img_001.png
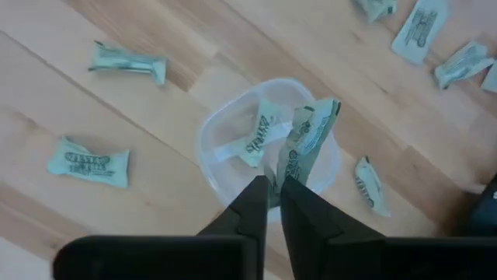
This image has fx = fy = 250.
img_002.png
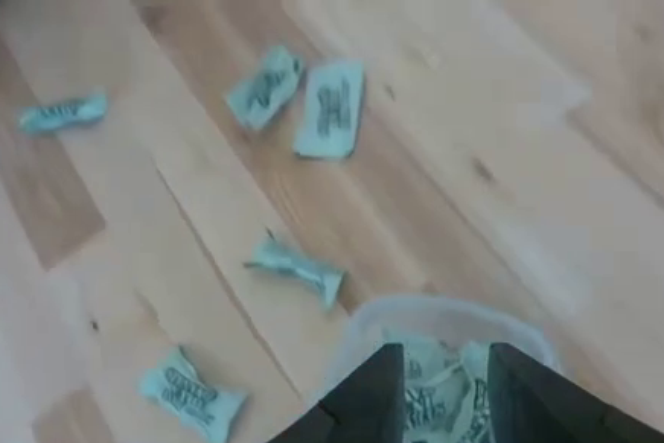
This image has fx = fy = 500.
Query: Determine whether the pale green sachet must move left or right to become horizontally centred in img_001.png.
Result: right
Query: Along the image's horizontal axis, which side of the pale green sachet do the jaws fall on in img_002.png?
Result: right
